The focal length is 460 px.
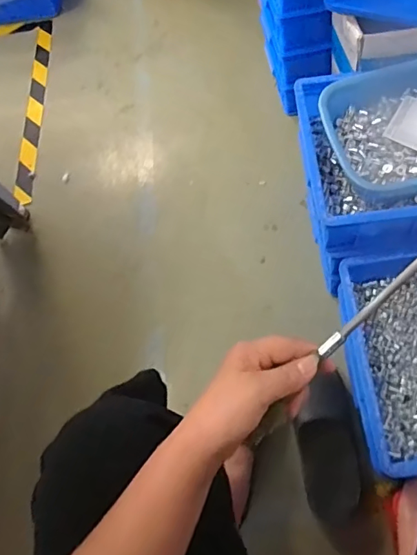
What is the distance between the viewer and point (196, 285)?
3.426 ft

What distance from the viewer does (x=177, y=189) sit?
44.83 inches

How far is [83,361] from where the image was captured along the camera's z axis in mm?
1009

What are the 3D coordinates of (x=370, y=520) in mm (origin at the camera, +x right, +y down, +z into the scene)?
(266, 376, 814)

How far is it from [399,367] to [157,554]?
0.494 metres

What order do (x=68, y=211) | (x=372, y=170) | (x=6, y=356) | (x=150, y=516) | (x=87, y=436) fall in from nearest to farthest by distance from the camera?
(x=150, y=516) → (x=87, y=436) → (x=372, y=170) → (x=6, y=356) → (x=68, y=211)

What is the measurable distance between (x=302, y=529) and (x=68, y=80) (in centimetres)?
123.3

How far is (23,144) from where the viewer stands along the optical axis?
50.29 inches

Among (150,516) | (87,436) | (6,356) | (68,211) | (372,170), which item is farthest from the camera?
(68,211)

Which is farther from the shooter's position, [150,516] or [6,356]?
[6,356]

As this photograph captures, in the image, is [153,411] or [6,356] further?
[6,356]

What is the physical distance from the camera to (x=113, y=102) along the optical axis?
4.206 ft

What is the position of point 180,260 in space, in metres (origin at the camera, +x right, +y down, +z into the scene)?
(-0.057, -0.047, 1.067)

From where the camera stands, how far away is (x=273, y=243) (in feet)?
3.364

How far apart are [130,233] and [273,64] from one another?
53.9 centimetres

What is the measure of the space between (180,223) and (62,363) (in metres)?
0.361

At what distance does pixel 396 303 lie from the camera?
2.584ft

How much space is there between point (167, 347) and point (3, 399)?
302 mm

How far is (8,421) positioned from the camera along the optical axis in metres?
0.983

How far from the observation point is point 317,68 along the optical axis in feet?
3.180

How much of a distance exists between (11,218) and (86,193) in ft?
0.553

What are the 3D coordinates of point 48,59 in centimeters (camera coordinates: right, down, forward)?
(-48.1, -66.1, 138.3)

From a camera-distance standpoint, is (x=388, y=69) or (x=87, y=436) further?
(x=388, y=69)
